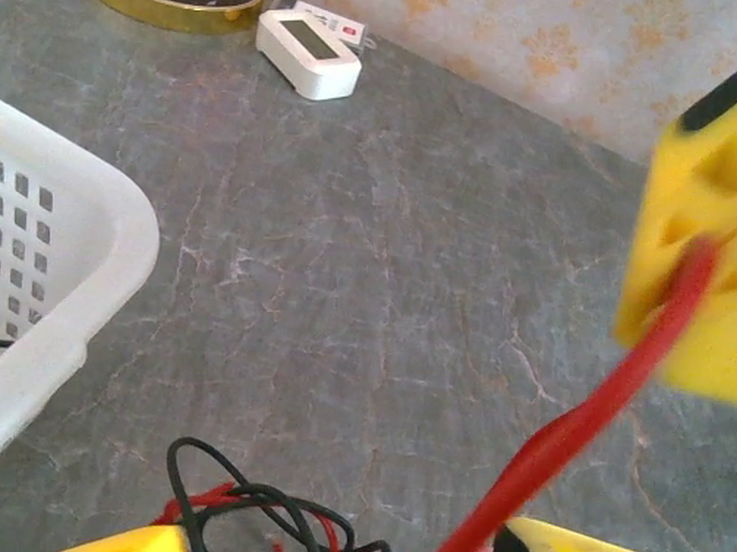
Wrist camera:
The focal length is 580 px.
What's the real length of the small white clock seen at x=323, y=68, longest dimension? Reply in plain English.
I'd say 9 cm.
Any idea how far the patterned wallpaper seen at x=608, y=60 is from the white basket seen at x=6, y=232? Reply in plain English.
56 cm or so.
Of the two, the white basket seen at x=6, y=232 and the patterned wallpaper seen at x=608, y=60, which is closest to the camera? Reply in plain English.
The white basket is in front.
